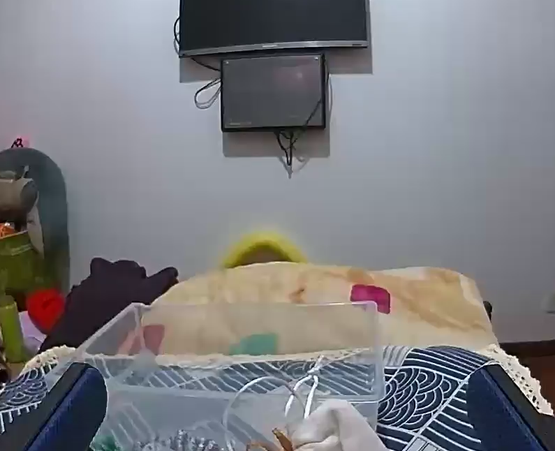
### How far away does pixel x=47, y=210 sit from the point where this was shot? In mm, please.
1650 mm

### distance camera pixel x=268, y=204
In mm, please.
1693 mm

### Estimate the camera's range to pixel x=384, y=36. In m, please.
1.524 m

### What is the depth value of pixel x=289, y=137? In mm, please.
1638 mm

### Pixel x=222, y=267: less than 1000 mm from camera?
No

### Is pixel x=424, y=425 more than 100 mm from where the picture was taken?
Yes

